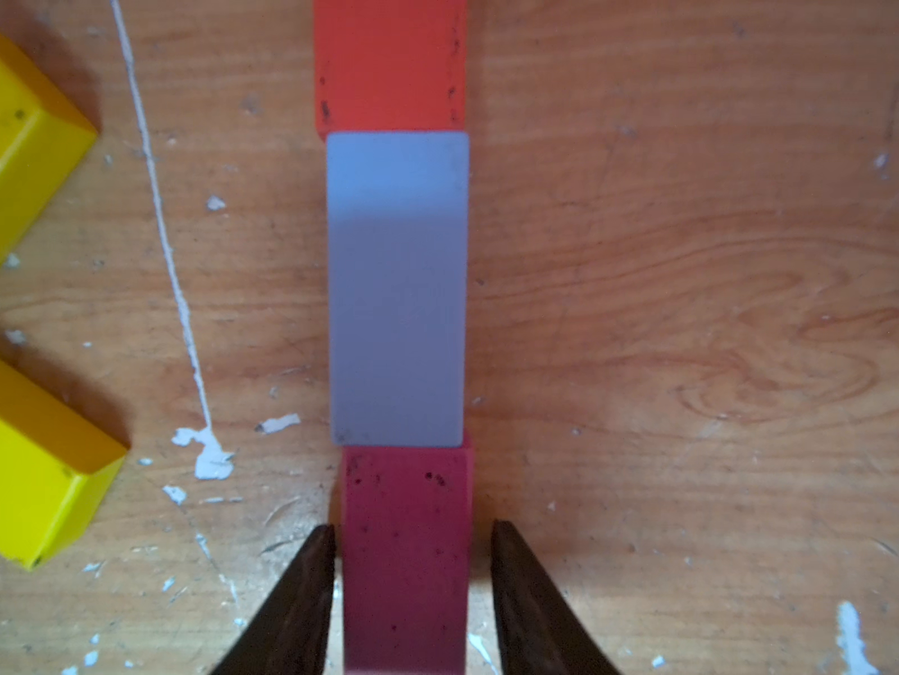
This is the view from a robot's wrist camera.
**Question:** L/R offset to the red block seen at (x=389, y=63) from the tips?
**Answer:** left 0.6 centimetres

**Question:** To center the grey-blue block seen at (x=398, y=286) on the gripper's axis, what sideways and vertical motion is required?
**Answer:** left 0.4 centimetres, up 6.0 centimetres

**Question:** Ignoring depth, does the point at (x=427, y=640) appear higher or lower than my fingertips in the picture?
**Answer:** lower

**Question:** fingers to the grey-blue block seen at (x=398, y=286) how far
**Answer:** approx. 6.1 centimetres

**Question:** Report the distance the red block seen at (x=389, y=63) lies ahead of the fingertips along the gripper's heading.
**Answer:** approx. 2.5 centimetres

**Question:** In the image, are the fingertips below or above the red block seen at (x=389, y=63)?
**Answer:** below

